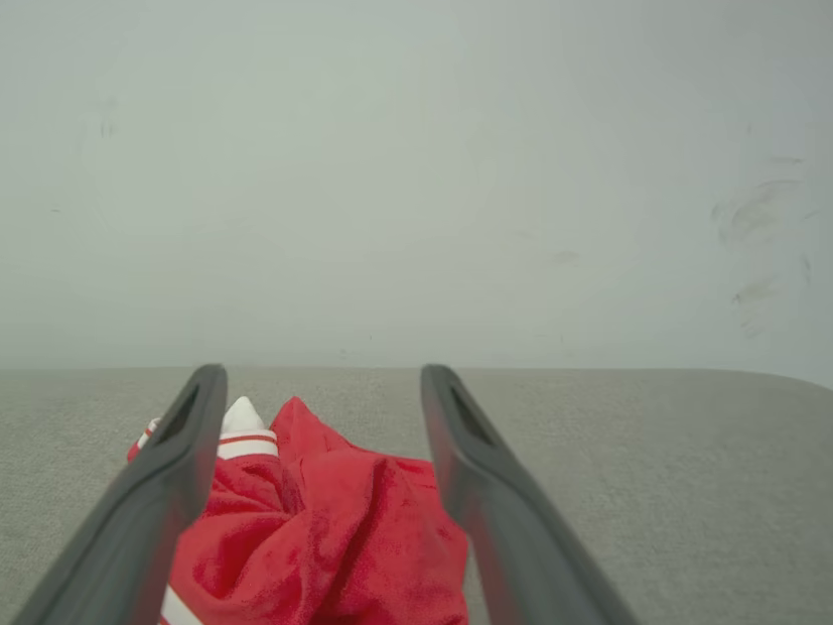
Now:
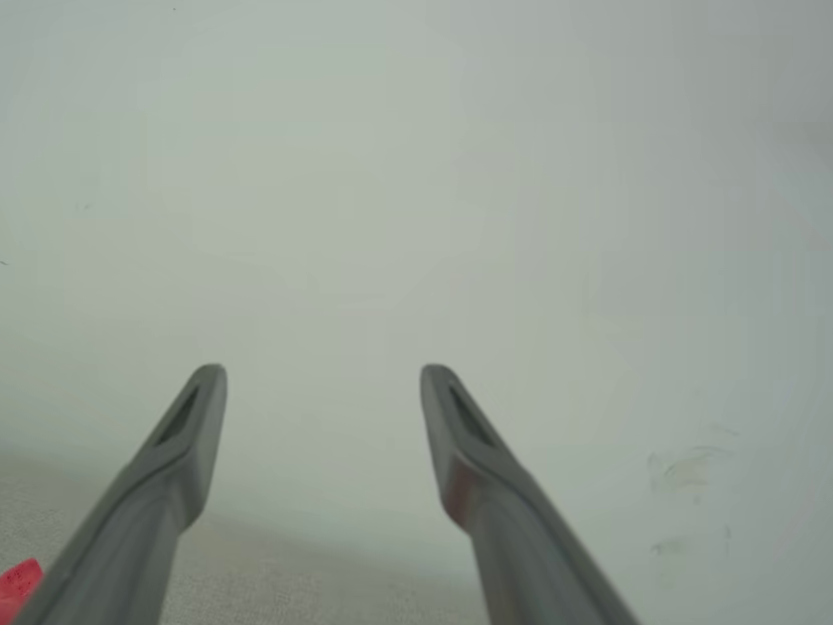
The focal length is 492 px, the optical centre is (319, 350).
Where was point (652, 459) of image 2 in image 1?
[716, 210]
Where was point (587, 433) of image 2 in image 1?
[646, 203]
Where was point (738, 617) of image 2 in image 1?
[832, 346]
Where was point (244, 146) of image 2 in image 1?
[238, 18]
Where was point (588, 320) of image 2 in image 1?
[624, 85]
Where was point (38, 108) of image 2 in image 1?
[38, 50]
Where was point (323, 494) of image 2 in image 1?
[403, 337]
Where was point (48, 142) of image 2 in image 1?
[58, 81]
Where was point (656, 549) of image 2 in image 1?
[736, 300]
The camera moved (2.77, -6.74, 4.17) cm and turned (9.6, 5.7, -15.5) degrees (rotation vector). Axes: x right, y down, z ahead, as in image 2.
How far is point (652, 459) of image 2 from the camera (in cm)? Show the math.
Same point in image 1: (716, 210)
Lens distortion: too large to triangulate
Depth ≈ 53.2 cm
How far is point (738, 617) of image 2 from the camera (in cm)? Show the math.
Same point in image 1: (832, 346)
Lens distortion: too large to triangulate
Depth ≈ 54.8 cm
